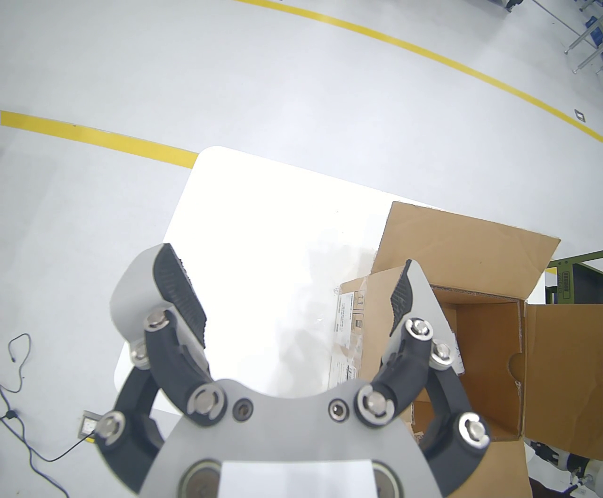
I'm checking: the spot at [472, 35] further than 90 centimeters from the camera?
Yes.

Which one is farther, camera-wise: the spot at [102, 166] or the spot at [368, 128]?
spot at [368, 128]

Where along the depth axis is the spot at [523, 170], counting from the camera (centimetres)? Digits only.
151

Would you say the spot at [82, 460] is behind the spot at [349, 6], depth-wise, from the camera's view?
No.

how far away is the spot at [337, 81] from the camera in this shot
(Unit: centimetres) Digits only.
149

Give me the direct distance from the spot at [523, 170] to the spot at [337, 81]. (Unit: centimetres) Digits only.
149

